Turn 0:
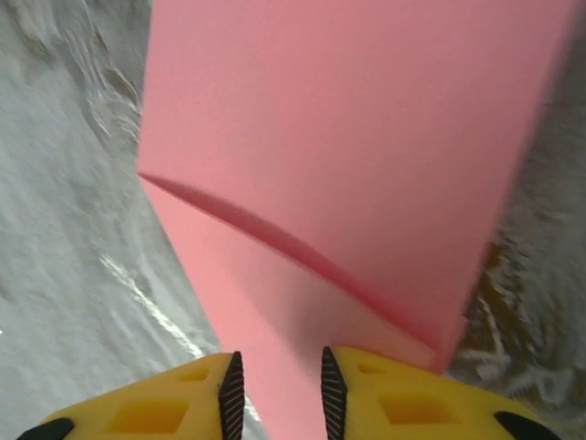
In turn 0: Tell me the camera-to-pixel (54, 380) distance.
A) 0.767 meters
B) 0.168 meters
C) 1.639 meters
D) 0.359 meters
B)
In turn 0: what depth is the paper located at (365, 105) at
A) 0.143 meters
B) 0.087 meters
B)
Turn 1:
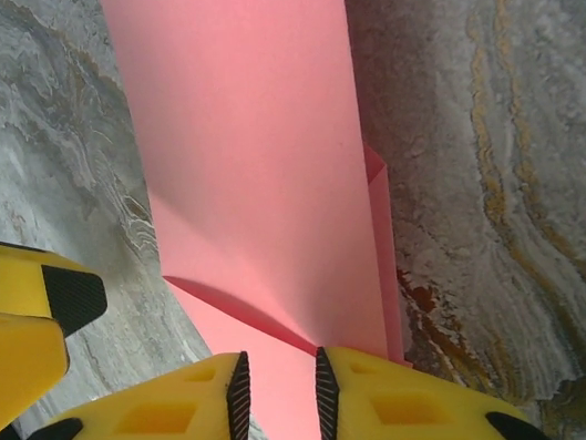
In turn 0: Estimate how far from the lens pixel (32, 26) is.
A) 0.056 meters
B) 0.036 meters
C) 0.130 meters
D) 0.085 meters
C)
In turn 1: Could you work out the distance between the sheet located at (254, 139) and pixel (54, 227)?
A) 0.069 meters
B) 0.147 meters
B)
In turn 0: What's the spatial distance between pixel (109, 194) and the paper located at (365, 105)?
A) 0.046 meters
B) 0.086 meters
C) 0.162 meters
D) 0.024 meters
B)
